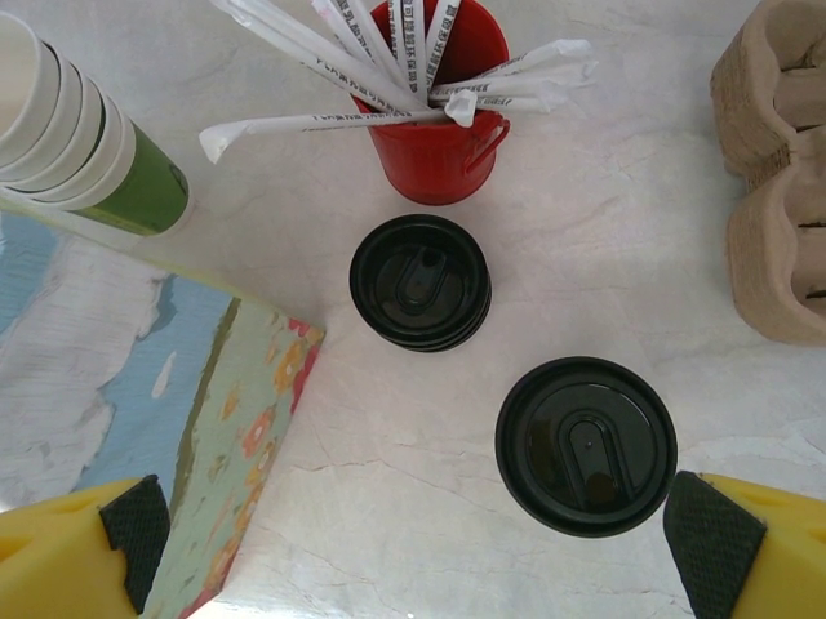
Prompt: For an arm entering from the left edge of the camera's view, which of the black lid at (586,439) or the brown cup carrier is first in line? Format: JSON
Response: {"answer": "the black lid"}

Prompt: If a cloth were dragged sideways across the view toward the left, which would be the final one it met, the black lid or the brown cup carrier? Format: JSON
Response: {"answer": "the black lid"}

